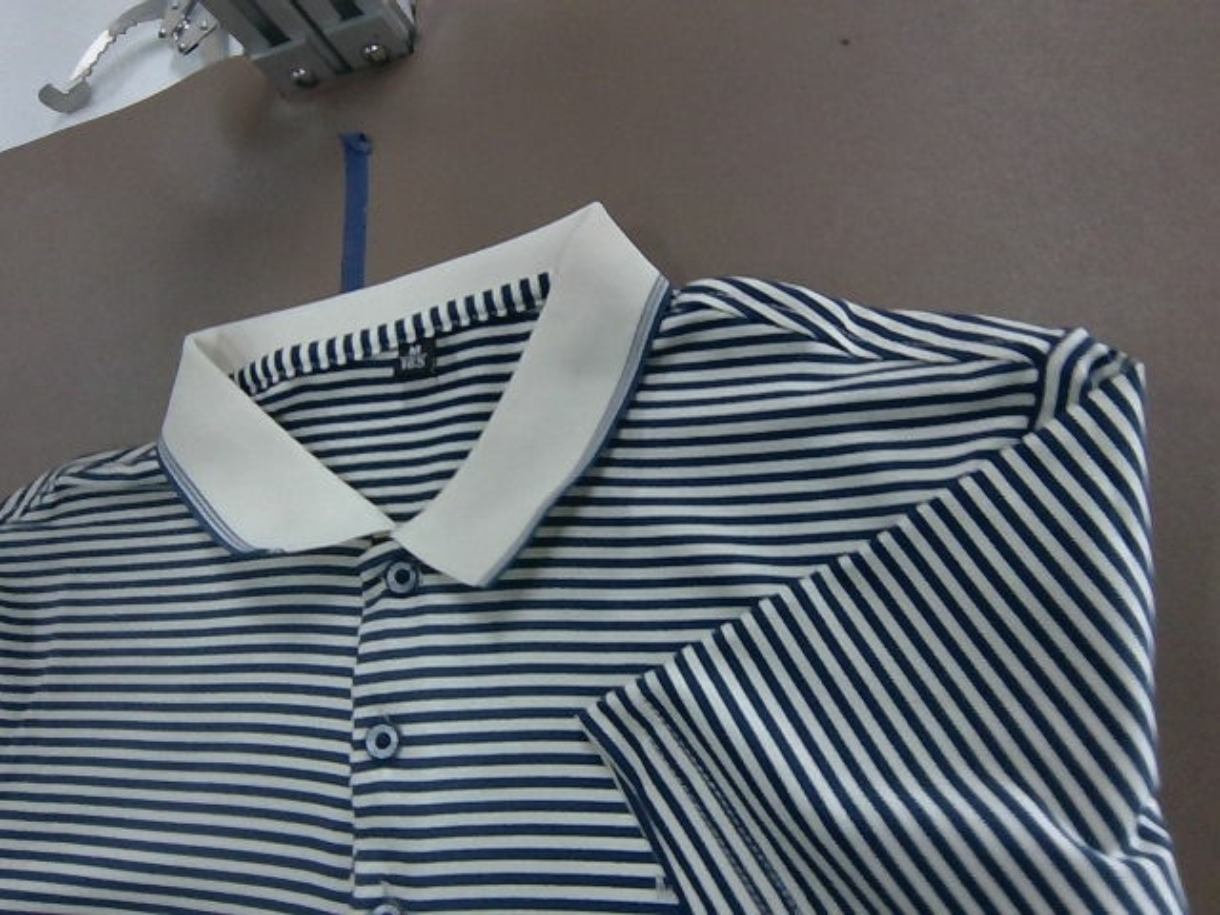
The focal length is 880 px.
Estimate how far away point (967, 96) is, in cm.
27.5
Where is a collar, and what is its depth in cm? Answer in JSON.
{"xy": [243, 475], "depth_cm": 30.1}
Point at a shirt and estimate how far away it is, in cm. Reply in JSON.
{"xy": [527, 576], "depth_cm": 26.9}
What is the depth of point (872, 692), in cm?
22.6
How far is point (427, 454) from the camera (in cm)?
29.5
